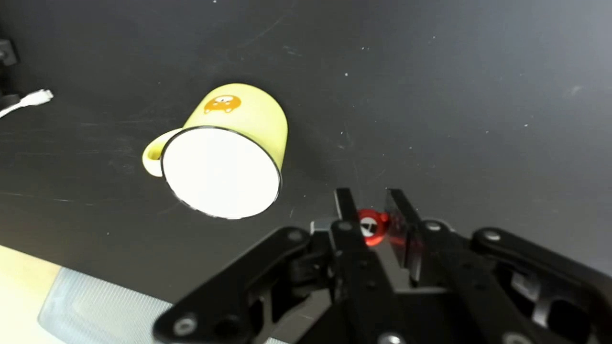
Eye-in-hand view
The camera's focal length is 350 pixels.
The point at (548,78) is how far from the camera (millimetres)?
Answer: 294 mm.
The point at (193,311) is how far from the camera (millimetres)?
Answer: 86 mm.
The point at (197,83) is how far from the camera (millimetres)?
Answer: 324 mm.
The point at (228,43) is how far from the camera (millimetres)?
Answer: 297 mm.
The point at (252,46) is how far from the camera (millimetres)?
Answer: 298 mm.
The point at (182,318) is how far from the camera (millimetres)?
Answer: 83 mm.
